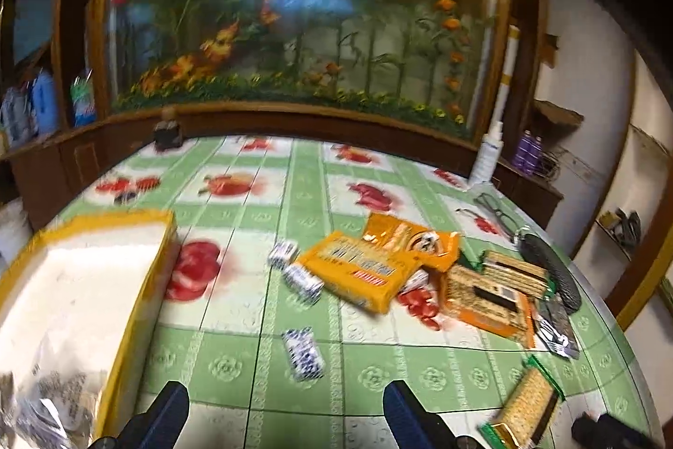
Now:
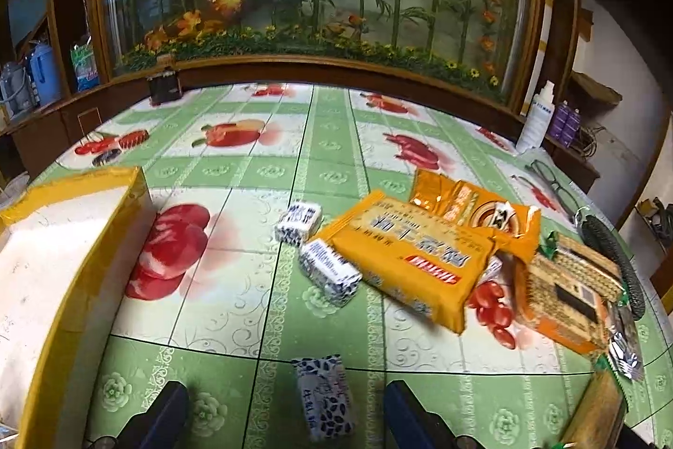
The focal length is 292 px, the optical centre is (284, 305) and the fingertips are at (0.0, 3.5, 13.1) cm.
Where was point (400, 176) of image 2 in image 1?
[357, 218]
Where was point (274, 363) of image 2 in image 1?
[270, 337]
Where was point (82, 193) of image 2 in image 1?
[123, 225]
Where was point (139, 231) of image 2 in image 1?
[172, 257]
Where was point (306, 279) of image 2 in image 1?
[288, 289]
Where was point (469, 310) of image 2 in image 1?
[400, 306]
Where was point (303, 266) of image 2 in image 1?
[286, 280]
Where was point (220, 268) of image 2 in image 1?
[231, 283]
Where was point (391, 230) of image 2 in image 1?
[344, 256]
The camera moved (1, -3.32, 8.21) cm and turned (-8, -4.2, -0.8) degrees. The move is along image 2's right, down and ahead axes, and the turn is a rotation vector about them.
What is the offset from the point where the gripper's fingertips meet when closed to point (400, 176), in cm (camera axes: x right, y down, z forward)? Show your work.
In image 1: (357, 218)
Lens distortion: too large to triangulate
Depth by eye ≈ 23.4 cm
Right of the camera ≈ 10.7 cm
Down from the camera ≈ -11.9 cm
Offset = (right, down, depth) - fingertips = (10.7, -11.9, 23.4) - (0.0, 3.5, 13.1) = (10.7, -15.4, 10.3) cm
Would closing now pinch that exact spot? no
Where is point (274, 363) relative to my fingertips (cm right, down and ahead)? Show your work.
In image 1: (270, 337)
Lens distortion: small
With the camera's turn undone = (270, 337) rotated by (8, 4.2, 0.8) degrees = (291, 296)
Disparity in y = 296 - 363 = -67 px
Pixels from centre = 296 - 305 = -9 px
Depth = (focal length · move down - pixels from centre · move ahead) / disparity = (292 · (-3.32) - (-9) · 8.21) / (-67) = (-969.44 - (-73.89)) / (-67) = -895.55 / (-67) = 13.4 cm
Right of the camera = (x - centre x) · depth / focal length = (274 - 284) · 13.4 / 292 = -0.5 cm
Down from the camera = (y - centre y) · depth / focal length = (363 - 305) · 13.4 / 292 = 2.7 cm
Offset = (right, down, depth) - fingertips = (-0.5, 2.7, 13.4) - (0.0, 3.5, 13.1) = (-0.5, -0.8, 0.3) cm
Would closing now pinch that exact spot? maybe
